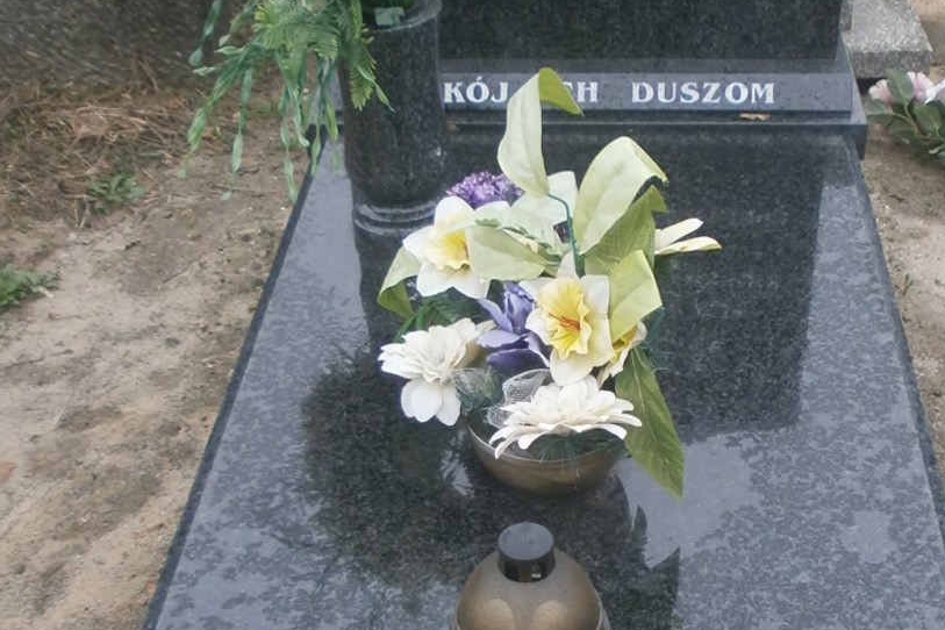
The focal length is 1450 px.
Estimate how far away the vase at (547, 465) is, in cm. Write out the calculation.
Endpoints: (469, 437), (623, 450)
Actual span ≈ 17.0 cm
Span in pixels = √((623 − 469)² + (450 − 437)²) = 155 px
Depth = focal length × actual span ÷ span in pixels = 1450 × 17.0 ÷ 155 = 159.0 cm
